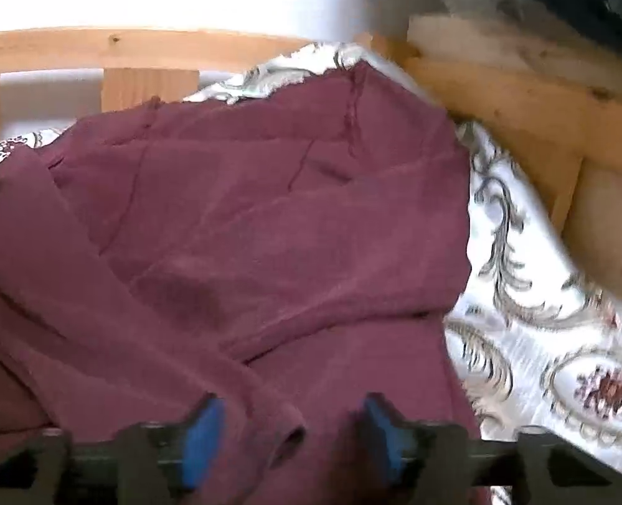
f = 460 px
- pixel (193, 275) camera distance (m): 0.260
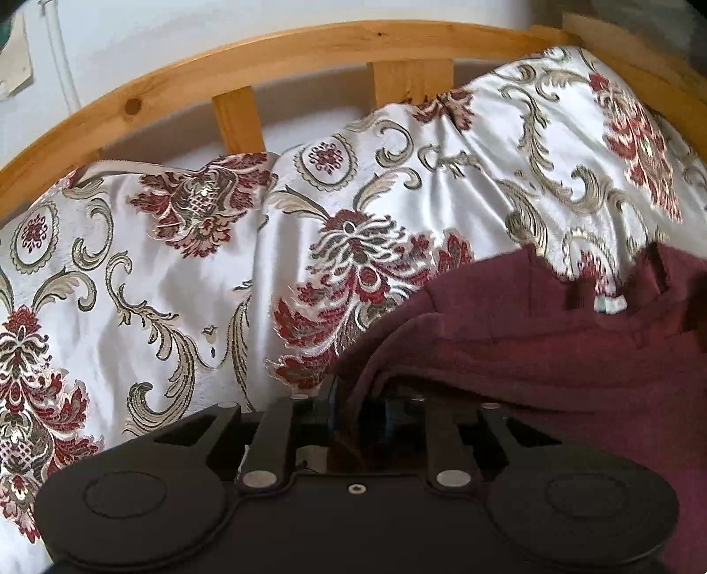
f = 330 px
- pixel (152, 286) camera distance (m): 0.253
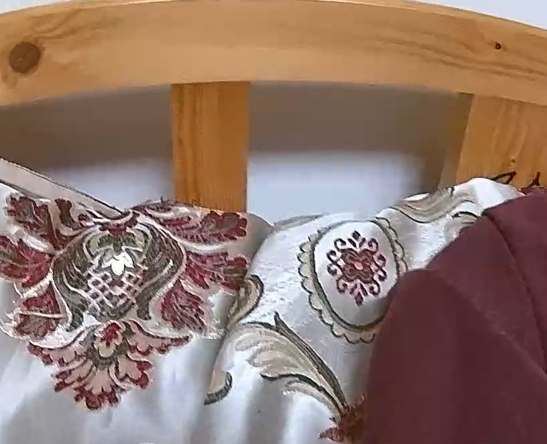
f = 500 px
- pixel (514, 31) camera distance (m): 0.279
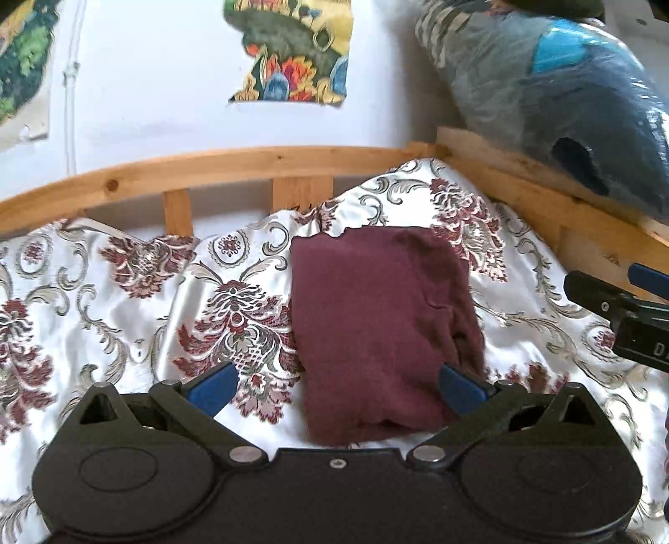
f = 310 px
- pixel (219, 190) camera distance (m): 0.491
